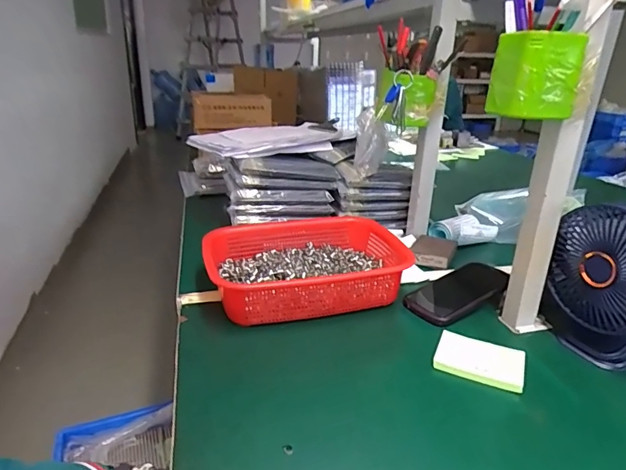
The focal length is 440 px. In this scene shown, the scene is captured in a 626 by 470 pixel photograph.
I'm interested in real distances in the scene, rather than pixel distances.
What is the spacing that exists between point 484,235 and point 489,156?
104.1cm

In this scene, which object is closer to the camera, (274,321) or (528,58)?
(528,58)

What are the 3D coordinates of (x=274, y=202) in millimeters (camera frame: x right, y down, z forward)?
(-72, -61, 822)

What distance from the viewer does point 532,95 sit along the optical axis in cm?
45.2

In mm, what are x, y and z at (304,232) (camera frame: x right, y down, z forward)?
(-14, -5, 755)

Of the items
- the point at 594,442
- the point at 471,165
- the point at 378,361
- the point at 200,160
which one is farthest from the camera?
the point at 471,165

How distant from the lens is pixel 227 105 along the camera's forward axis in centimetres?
158.8

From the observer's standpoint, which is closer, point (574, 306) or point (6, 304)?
point (574, 306)

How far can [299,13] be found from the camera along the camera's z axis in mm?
1981

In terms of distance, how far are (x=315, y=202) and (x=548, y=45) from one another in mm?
481

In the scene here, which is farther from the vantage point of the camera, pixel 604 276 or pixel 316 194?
pixel 316 194

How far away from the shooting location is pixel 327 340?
0.579m

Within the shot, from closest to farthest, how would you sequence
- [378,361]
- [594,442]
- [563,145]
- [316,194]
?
[594,442], [563,145], [378,361], [316,194]

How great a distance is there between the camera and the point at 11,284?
6.170 feet

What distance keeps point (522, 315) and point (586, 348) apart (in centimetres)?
8.0

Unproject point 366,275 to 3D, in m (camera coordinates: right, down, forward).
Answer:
(0.071, 0.054, 0.586)

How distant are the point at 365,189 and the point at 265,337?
385 millimetres

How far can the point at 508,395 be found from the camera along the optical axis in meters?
0.483

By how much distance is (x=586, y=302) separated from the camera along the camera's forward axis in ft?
1.754

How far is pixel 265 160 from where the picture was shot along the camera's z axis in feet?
2.695

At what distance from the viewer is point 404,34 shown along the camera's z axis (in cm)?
70.4

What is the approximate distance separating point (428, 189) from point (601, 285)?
0.386 m

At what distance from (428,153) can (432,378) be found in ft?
1.431
